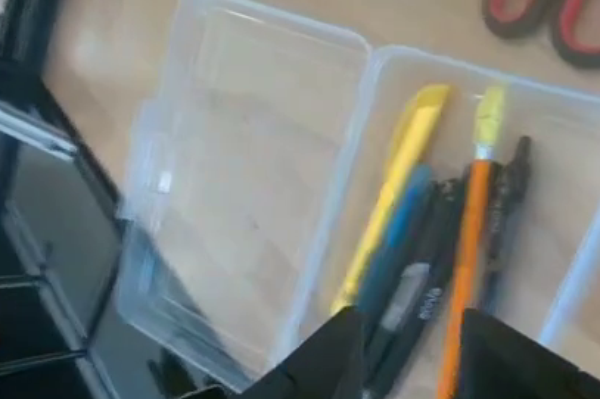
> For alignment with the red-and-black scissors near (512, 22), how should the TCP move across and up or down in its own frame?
5.1 cm to the right, then 8.0 cm up
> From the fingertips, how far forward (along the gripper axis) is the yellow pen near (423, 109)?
14.4 cm
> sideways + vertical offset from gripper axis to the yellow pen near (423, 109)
1.5 cm to the right, then 4.3 cm up
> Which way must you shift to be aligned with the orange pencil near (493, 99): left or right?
right
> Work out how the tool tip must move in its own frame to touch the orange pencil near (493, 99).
4.1 cm to the right, then 4.8 cm up, then 11.5 cm forward
